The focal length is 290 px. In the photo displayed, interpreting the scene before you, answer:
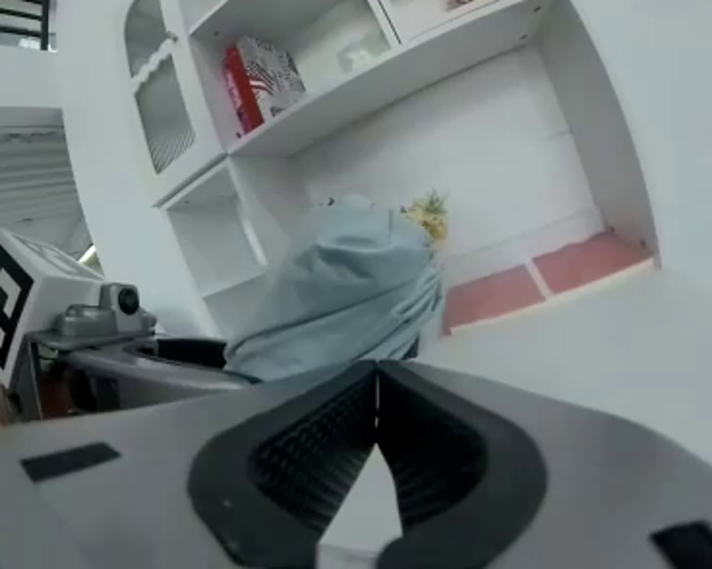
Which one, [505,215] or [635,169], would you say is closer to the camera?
[635,169]

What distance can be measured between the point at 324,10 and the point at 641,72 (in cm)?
71.4

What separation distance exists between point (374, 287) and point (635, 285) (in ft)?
1.69

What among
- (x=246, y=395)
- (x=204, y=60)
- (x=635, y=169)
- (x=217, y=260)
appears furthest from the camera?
(x=217, y=260)

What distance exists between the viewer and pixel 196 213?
73.5 centimetres

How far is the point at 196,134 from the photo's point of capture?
20.48 inches

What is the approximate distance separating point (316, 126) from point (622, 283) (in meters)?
0.67

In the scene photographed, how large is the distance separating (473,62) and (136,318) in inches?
27.61

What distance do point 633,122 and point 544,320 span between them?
34.6 cm

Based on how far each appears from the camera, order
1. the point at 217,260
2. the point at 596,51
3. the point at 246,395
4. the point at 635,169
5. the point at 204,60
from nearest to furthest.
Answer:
1. the point at 246,395
2. the point at 596,51
3. the point at 635,169
4. the point at 204,60
5. the point at 217,260

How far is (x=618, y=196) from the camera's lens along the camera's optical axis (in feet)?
1.35

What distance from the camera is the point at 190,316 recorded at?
110.1 centimetres

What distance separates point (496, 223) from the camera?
62.6 cm

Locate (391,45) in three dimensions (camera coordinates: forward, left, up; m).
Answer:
(0.354, -0.050, 0.369)

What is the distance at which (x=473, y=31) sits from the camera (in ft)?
1.10

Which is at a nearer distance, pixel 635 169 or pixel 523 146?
pixel 635 169

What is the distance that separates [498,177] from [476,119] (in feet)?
0.47

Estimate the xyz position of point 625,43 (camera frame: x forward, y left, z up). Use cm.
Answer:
(23.2, -41.2, 33.9)

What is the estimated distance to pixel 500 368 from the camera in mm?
399

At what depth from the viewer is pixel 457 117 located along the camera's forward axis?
0.56m

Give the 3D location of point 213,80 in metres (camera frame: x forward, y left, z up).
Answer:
(0.507, 0.327, 0.425)

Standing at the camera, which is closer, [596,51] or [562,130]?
[596,51]

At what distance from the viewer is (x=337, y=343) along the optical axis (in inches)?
4.38
